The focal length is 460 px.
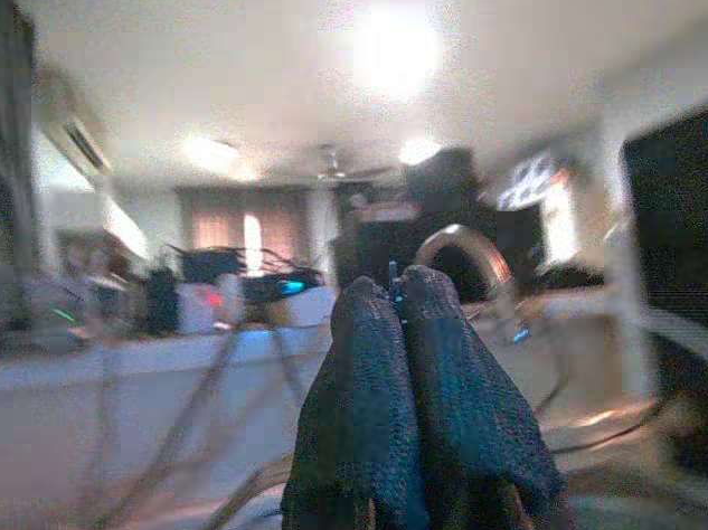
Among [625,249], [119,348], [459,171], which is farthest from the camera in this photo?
[459,171]

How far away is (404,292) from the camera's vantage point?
8.7cm

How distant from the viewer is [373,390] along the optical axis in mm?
63

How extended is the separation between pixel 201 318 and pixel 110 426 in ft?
0.514

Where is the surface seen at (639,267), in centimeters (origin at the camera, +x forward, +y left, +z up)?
(57.8, -37.3, -0.4)

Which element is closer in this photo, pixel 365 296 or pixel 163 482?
pixel 365 296

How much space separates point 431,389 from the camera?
65mm

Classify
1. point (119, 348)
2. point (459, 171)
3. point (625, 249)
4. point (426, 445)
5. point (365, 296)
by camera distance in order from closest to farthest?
point (426, 445)
point (365, 296)
point (119, 348)
point (625, 249)
point (459, 171)

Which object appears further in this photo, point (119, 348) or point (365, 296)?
point (119, 348)

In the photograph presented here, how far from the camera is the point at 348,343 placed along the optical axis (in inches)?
2.83

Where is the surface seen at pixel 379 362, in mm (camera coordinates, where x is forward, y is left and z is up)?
(67, -4, -15)

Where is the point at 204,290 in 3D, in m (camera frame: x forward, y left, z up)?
(0.580, 0.193, -0.033)

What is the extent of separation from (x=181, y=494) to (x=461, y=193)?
61.5cm

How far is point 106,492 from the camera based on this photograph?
0.469 meters

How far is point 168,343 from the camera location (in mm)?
500

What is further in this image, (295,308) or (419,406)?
(295,308)

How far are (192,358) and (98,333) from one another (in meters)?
0.100

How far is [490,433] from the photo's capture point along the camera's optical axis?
58 millimetres

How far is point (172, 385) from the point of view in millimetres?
499

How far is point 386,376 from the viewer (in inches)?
2.58

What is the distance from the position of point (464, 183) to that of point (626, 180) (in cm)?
26.9

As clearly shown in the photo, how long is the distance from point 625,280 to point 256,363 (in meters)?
0.495

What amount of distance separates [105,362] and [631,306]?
65.4cm
